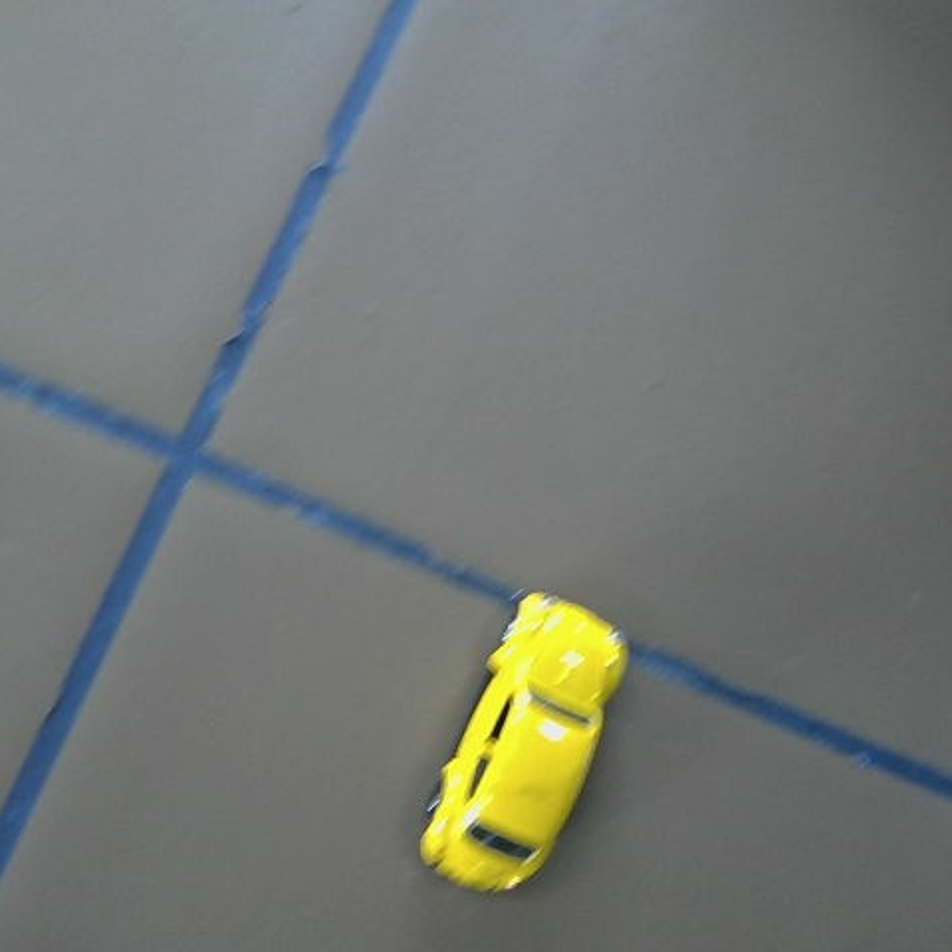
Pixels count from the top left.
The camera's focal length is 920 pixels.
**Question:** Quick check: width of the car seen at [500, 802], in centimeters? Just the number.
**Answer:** 4.9

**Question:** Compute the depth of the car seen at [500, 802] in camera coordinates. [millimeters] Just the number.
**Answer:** 322

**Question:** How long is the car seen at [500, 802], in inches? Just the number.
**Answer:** 4.3

